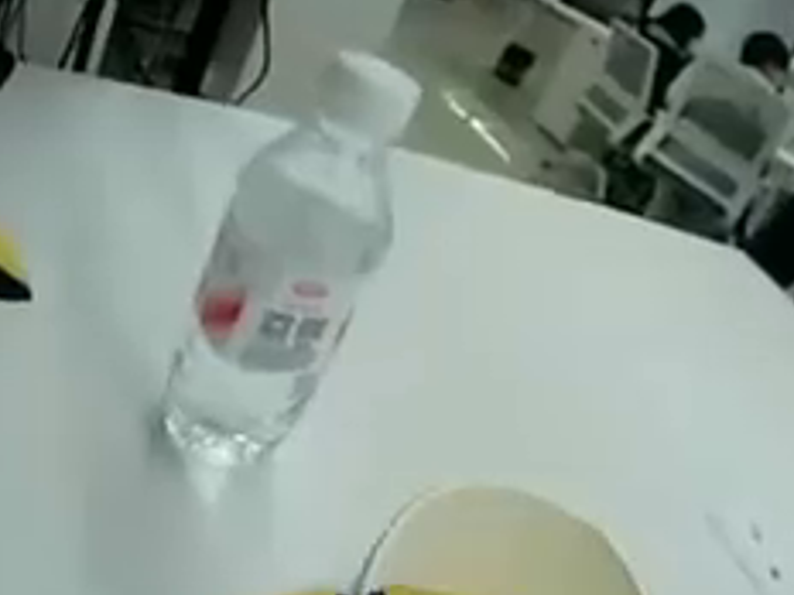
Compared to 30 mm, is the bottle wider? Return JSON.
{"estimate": true}
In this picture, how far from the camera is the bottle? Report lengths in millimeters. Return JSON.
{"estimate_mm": 239}
